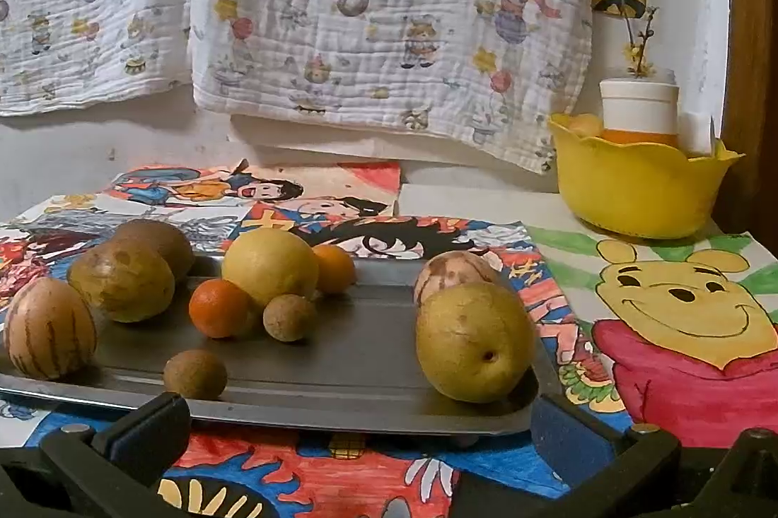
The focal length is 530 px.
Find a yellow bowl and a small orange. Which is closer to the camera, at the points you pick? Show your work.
Yellow bowl: pixel (631, 189), depth ≈ 43.1 cm
Small orange: pixel (218, 304), depth ≈ 28.8 cm
Depths: 28.8 < 43.1
Answer: small orange
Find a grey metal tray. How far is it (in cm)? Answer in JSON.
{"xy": [356, 377], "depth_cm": 26.3}
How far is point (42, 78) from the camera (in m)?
0.652
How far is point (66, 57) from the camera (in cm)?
63.7
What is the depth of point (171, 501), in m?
0.177
